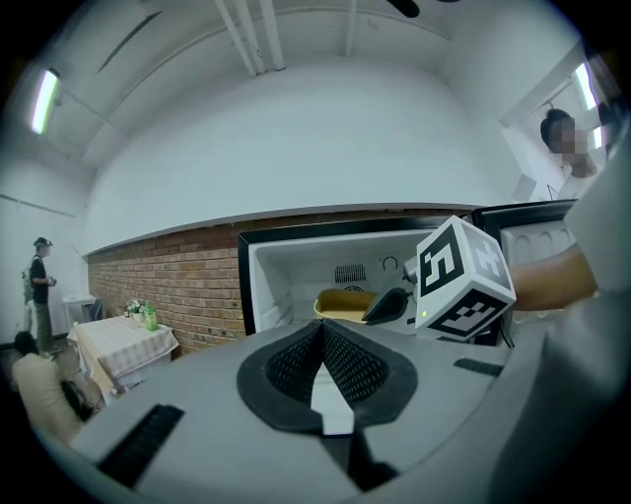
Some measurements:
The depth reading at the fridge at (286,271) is 39 centimeters.
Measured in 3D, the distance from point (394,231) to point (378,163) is 66 centimeters.
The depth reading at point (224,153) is 72 centimeters.
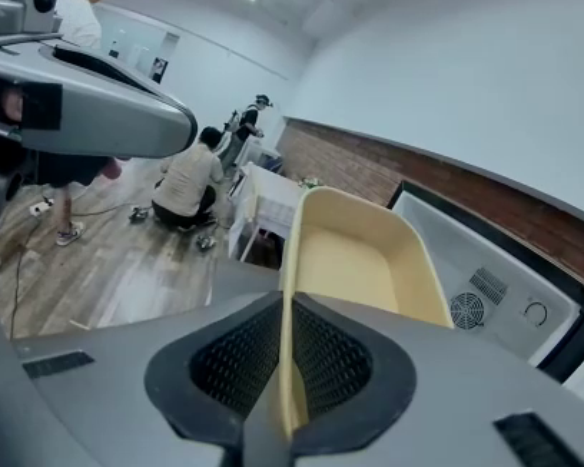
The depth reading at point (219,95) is 338 centimeters.
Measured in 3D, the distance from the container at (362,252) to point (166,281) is 155 centimeters.
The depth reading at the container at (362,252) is 18 centimeters.
